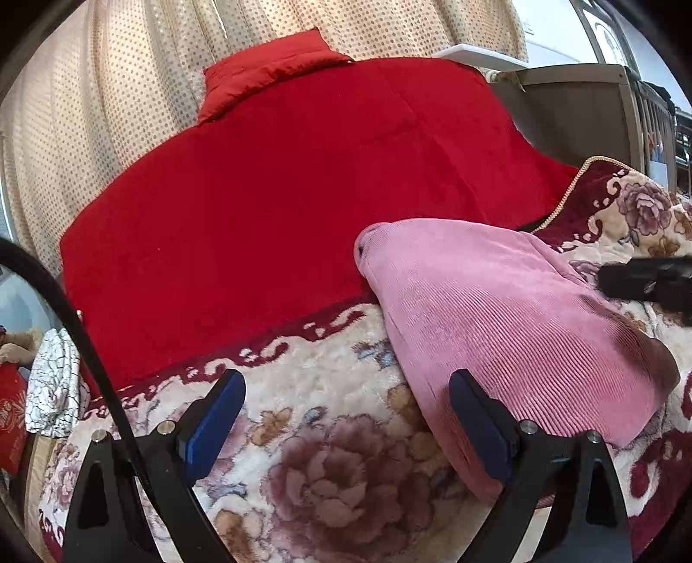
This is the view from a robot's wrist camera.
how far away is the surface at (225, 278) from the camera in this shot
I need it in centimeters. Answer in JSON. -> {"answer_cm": 45.0}
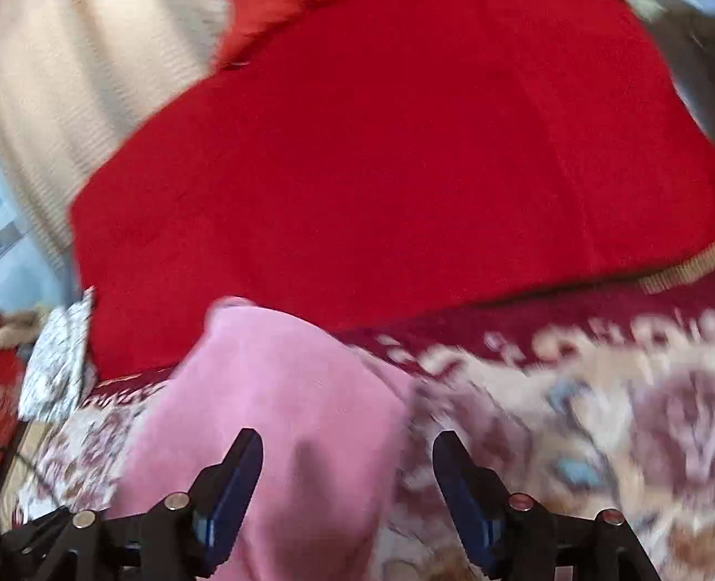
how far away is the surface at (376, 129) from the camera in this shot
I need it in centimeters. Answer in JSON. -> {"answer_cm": 42.1}
